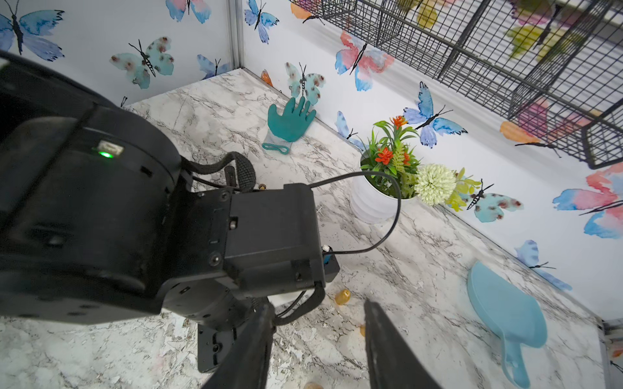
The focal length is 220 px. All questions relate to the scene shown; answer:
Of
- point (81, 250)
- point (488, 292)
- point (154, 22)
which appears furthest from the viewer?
point (154, 22)

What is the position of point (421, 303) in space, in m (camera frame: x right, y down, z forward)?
(0.199, 0.189, 0.401)

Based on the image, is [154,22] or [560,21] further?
[154,22]

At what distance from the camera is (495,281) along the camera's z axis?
451 millimetres

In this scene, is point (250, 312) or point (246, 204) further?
point (250, 312)

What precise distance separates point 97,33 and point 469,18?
739 mm

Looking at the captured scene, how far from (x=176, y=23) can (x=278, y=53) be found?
0.882ft

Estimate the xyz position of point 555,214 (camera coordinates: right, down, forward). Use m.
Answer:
(0.494, 0.041, 0.443)

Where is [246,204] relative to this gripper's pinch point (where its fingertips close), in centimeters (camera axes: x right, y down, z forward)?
(-3.7, -4.5, 2.5)

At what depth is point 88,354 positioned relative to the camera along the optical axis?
0.272 metres

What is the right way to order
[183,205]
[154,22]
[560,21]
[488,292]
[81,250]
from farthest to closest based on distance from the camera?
[154,22], [488,292], [560,21], [183,205], [81,250]

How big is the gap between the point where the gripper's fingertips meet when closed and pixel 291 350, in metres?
0.279

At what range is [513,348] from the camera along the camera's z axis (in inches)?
13.94

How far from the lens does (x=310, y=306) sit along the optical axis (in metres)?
0.141

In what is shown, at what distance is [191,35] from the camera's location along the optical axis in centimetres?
61.2

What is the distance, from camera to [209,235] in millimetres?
111

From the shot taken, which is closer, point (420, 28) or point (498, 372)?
point (420, 28)

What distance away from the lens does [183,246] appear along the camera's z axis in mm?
107

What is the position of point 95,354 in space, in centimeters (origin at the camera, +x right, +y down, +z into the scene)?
(-27.3, 18.9, 27.4)

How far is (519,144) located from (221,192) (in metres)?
0.551

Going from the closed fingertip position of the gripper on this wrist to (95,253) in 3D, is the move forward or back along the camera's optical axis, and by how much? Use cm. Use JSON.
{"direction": "back", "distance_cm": 2.6}

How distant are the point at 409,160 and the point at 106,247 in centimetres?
39.4

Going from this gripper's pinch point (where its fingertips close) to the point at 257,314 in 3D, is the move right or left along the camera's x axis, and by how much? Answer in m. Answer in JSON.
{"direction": "left", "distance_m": 0.023}

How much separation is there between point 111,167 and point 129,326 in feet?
1.075

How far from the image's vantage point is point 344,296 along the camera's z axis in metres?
0.348

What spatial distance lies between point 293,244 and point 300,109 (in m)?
0.582

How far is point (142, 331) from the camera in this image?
29.5 centimetres
